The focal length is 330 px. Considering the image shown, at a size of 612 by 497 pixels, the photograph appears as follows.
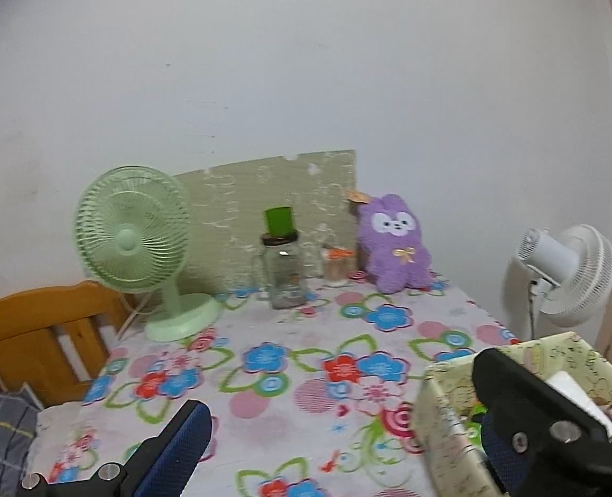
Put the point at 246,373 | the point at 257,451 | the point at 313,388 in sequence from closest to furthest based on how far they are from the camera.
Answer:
the point at 257,451 → the point at 313,388 → the point at 246,373

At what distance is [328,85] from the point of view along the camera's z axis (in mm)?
649

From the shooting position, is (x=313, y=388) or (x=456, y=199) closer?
(x=313, y=388)

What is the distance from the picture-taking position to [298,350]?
1.571 feet

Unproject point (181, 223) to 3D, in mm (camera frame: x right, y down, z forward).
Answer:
(-198, -46, 493)

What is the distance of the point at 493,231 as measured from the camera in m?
0.787

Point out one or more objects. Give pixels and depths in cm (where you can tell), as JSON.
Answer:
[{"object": "green desk fan", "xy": [140, 248], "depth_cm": 46.6}, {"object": "green lid", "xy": [279, 221], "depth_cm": 58.8}, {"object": "small jar", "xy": [339, 266], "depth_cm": 67.2}, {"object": "purple plush toy", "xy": [397, 245], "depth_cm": 62.9}, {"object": "wooden headboard", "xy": [35, 338]}, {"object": "white fan", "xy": [568, 274], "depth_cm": 62.1}]

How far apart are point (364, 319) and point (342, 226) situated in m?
0.263

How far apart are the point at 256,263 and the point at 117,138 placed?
44.8 centimetres

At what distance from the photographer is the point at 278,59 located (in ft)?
2.031

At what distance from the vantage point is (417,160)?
2.345ft

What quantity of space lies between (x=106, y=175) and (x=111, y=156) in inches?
9.80

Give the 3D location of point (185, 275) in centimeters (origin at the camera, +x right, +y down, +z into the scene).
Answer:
(-28.2, 5.4, 72.3)

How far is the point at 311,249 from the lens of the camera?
0.746 metres

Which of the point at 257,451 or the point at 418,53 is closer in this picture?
the point at 257,451

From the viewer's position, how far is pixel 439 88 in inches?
26.33

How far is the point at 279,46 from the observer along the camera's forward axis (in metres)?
0.610

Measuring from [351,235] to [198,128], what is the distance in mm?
422
